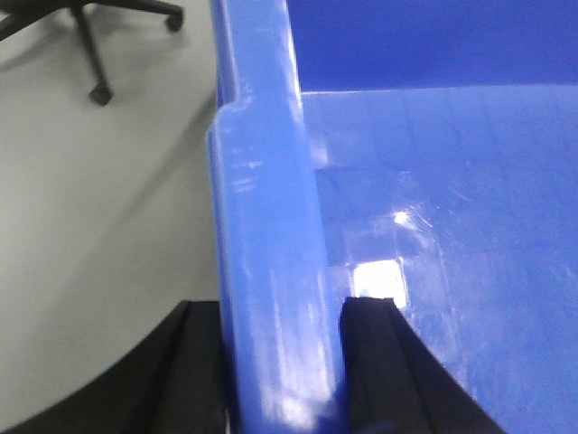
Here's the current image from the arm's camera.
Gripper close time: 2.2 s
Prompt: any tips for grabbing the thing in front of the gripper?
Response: Pinch it firmly by its rounded edge and lift slowly, since the glossy surface could slip.

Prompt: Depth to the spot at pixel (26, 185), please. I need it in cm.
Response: 101.3cm.

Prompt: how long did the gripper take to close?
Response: The gripper took 2.2 s to close.

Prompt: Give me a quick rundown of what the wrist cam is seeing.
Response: A glossy blue surface with a rounded vertical edge fills the right side and centre, with bright light reflections on it. Dark, blurry gripper fingers come up from the bottom on either side of that edge. Behind it on the left is a plain grey floor, with part of a dark wheeled base at the top.

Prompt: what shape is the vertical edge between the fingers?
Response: Long, rounded strip

